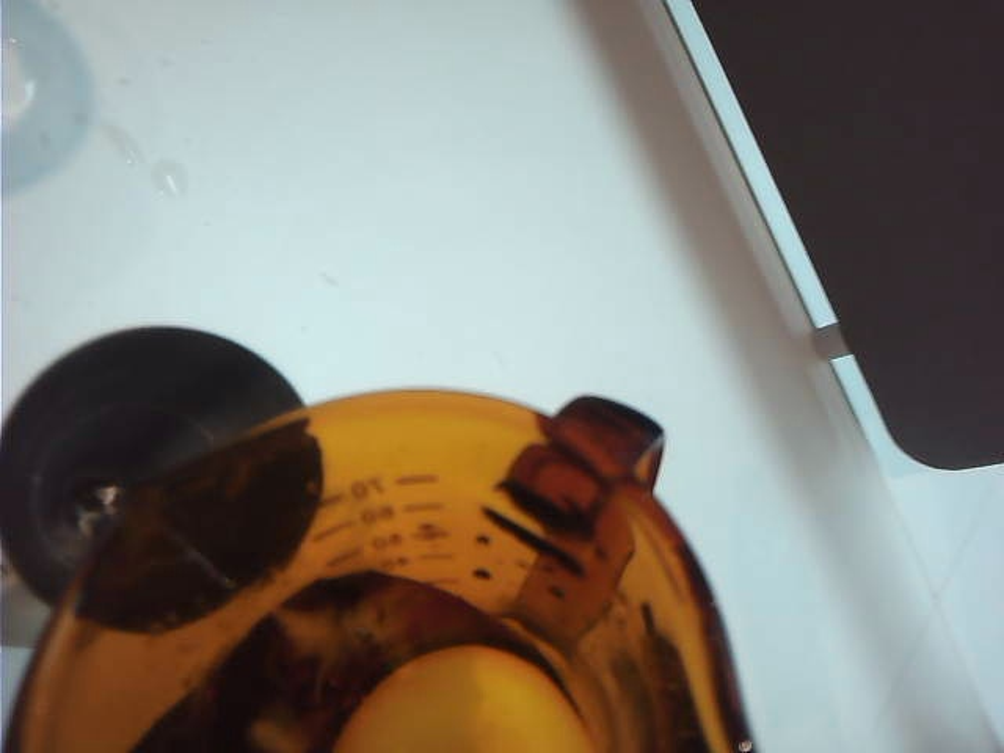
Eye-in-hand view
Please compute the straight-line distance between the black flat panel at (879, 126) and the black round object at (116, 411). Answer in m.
approx. 0.44 m
